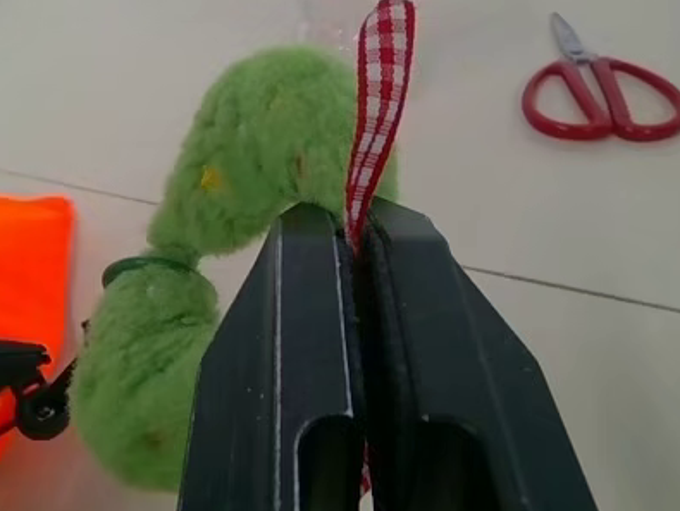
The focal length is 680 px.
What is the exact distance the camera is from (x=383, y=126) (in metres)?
0.096

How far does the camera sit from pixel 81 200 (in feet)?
1.343

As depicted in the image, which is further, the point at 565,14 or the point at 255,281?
the point at 565,14

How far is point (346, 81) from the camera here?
0.104 meters

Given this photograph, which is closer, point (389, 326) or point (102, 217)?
point (389, 326)

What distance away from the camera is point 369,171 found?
0.094 m

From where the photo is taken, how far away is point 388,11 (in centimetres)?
10.5

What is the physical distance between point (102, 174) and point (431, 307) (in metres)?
0.393

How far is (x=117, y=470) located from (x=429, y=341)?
6.9cm

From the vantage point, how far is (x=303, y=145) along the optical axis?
0.103m

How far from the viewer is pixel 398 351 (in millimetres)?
66

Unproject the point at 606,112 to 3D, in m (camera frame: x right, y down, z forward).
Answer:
(0.152, -0.082, 0.400)

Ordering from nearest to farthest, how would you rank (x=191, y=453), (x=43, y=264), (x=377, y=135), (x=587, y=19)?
(x=191, y=453), (x=377, y=135), (x=43, y=264), (x=587, y=19)

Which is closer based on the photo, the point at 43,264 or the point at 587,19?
the point at 43,264

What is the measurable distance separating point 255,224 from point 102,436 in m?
0.044

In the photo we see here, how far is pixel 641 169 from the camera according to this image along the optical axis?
14.32 inches

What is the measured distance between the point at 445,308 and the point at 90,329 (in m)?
0.078

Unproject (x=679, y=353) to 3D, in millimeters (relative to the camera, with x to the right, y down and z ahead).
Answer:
(131, 37, 282)

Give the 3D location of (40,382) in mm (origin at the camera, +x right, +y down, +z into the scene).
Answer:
(-97, 41, 217)

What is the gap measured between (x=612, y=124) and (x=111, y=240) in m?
0.287

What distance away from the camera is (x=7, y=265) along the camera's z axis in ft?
1.119

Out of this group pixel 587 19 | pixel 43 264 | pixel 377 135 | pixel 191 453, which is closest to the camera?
pixel 191 453

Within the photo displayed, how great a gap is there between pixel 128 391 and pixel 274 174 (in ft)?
0.142
